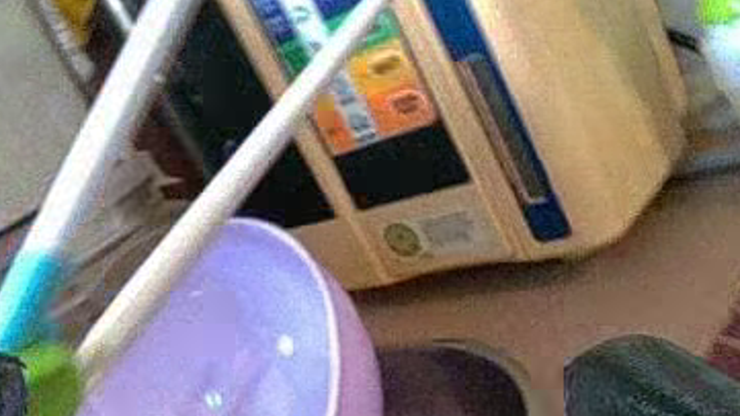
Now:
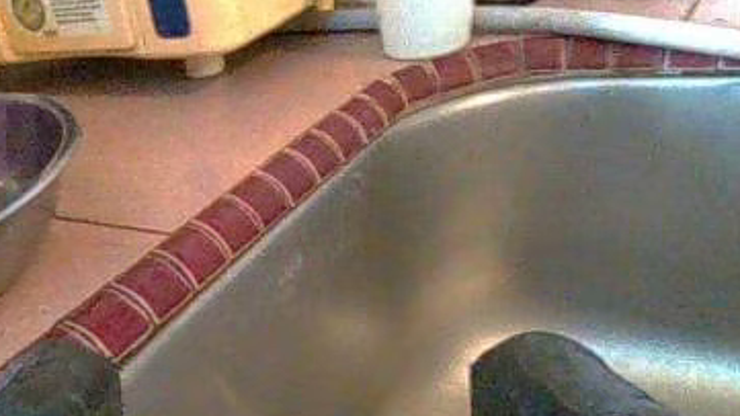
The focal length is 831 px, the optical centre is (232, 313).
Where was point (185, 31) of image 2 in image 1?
[564, 232]
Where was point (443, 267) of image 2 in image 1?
out of view
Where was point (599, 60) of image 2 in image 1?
out of view
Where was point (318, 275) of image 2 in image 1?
out of view
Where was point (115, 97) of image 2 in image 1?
[499, 297]
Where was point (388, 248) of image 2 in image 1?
out of view
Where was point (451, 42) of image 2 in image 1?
out of view
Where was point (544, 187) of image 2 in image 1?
out of view
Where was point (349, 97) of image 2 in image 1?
out of view
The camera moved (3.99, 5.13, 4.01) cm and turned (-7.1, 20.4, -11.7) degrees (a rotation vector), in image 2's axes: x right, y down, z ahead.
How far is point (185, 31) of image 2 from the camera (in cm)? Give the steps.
Same point in image 1: (564, 232)
Lens distortion: small
Without the rotation = (564, 232) rotated by (7.1, -20.4, 11.7) degrees = (275, 172)
Shift in y = 172 - 31 = 141 px
Pixels from centre = 172 - 313 = -141 px
Depth = (focal length * move down - pixels from centre * move ahead) / shift = (831 * 5.13 - (-141) * 4.01) / 141 = (4263.03 - (-565.41)) / 141 = 4828.44 / 141 = 34.2 cm
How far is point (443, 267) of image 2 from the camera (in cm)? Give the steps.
Same point in image 1: out of view, so can't triangulate
Depth: about 34.7 cm
